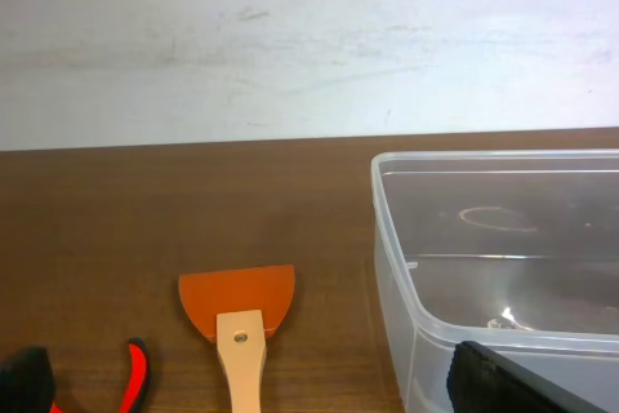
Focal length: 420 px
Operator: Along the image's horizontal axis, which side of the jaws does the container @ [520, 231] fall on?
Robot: right
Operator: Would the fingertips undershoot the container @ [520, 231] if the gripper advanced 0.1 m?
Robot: yes
